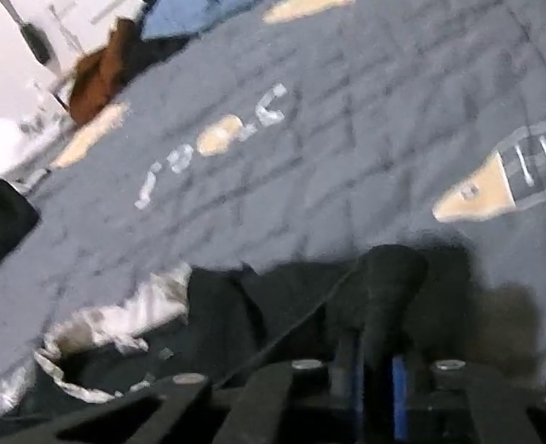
A string stretched from the surface at (94, 367) to the surface at (64, 339) would measure 3.8 centimetres.
The estimated depth of the surface at (212, 114) from the camera is 64.9 centimetres.
With the surface at (94, 367) set to zero depth, the surface at (349, 39) sits at 17.2 centimetres.
The distance separating the surface at (95, 82) and the surface at (349, 39) is roughly 83.2 centimetres.
Seen from the camera, the surface at (186, 193) lies at a depth of 53.6 centimetres.
Along the camera's viewing axis, the surface at (64, 339) is 40.7 centimetres out.
